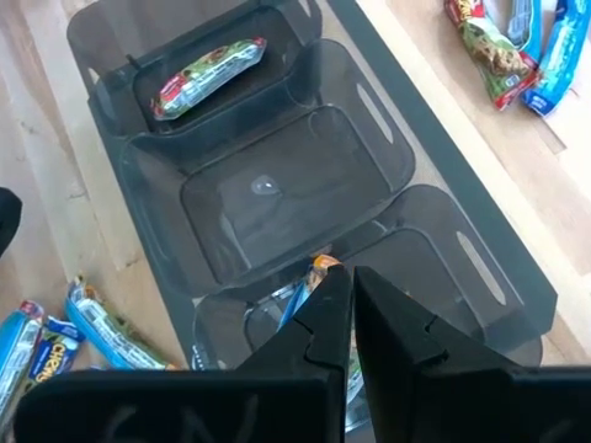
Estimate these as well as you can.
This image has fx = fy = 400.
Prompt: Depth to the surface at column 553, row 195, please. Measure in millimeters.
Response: Roughly 326mm.

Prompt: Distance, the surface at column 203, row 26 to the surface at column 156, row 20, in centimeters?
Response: Roughly 4.7cm in a straight line.

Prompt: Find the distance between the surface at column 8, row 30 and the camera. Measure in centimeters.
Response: It's roughly 47.7cm from the lens.

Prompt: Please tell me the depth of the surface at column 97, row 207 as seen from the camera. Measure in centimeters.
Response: 39.8cm, roughly.

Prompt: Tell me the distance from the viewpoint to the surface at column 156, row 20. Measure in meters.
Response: I'd estimate 0.423m.

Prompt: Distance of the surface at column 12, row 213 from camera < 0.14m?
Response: no

